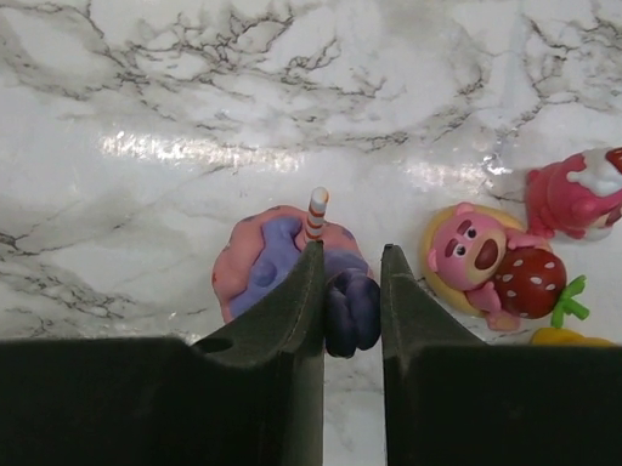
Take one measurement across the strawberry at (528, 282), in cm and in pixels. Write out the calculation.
Real size ~ 3.3 cm
Endpoints: (495, 273), (574, 294)
Apparent size = sqrt((574 - 495)**2 + (294 - 273)**2) = 82 px
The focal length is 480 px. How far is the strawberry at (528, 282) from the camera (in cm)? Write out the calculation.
Distance = focal length * real size / apparent size = 480 * 3.3 / 82 = 19.3 cm
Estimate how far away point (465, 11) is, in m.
0.253
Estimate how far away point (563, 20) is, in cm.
26.2
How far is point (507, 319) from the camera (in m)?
0.213
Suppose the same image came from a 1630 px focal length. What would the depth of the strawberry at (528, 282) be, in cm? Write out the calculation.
Distance = focal length * real size / apparent size = 1630 * 3.3 / 82 = 65.6 cm
